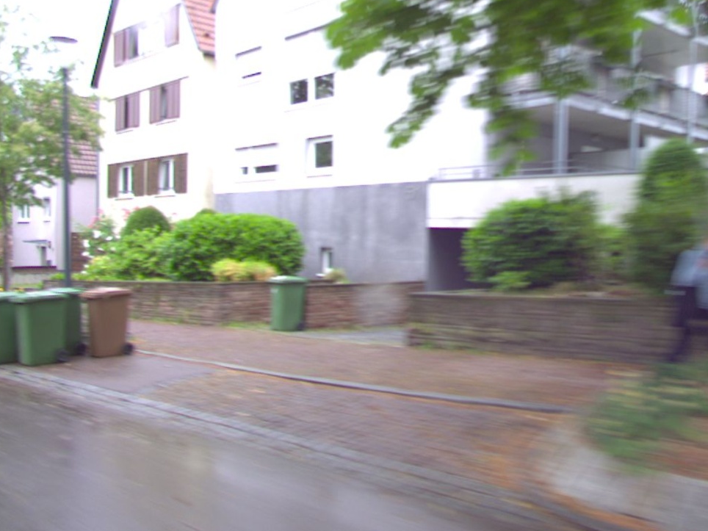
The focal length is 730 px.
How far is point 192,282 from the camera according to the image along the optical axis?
58.6 feet

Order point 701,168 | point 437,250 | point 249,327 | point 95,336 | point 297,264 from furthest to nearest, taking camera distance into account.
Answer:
point 297,264 → point 437,250 → point 249,327 → point 95,336 → point 701,168

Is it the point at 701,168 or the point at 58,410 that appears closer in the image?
the point at 701,168

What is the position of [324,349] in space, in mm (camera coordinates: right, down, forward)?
(-460, 1338, 12263)

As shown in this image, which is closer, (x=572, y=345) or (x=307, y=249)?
(x=572, y=345)

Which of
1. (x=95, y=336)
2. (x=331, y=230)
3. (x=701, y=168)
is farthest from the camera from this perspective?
(x=331, y=230)

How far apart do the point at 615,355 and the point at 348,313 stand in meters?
7.59

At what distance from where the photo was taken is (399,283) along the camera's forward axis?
58.2 ft

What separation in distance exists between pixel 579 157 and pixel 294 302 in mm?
9791

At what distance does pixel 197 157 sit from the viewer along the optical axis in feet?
84.6

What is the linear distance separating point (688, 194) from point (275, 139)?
48.0ft

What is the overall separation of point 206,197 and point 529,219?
16.7 m

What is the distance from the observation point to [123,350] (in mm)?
12272

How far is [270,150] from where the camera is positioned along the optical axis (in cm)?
2247

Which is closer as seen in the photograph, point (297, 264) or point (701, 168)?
point (701, 168)

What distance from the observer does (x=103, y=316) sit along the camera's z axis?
39.5 ft

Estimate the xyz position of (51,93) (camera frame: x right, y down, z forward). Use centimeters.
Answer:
(-576, -323, 1495)

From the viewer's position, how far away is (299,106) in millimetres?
21250

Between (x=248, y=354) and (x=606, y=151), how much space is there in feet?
39.1

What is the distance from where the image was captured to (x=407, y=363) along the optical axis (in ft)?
32.0

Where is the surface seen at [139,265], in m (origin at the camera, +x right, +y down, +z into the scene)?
(-6.08, -0.02, 22.11)

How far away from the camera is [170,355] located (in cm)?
1236

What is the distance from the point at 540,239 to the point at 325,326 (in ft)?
18.8
